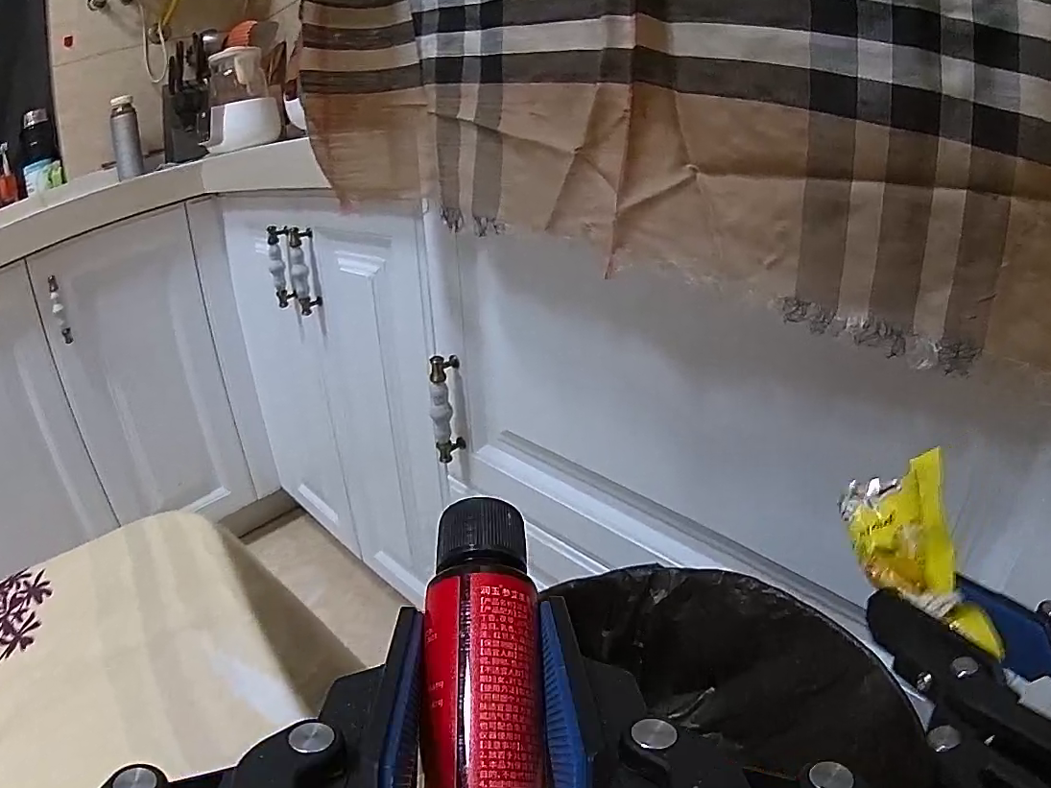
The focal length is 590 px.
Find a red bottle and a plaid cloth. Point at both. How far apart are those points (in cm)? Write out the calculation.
Red bottle: at (480, 720), depth ~ 9.5 cm
Plaid cloth: at (895, 87), depth ~ 15.9 cm
Difference in the image plane ~ 27.0 cm
Depth difference = 15.9 - 9.5 = 6.4 cm
Straight-line distance = sqrt(difference in the image plane**2 + depth difference**2) = sqrt(27.0**2 + 6.4**2) = 27.7 cm
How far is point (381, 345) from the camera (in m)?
0.651
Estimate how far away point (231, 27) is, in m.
1.055
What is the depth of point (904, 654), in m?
0.116
